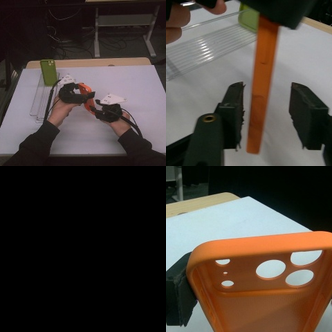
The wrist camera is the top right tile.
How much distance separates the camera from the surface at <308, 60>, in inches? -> 11.3 in
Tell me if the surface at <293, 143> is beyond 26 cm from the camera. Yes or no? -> no
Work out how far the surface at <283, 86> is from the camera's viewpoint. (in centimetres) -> 23.9 cm
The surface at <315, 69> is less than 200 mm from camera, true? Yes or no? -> no
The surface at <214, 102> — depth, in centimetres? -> 21.9 cm
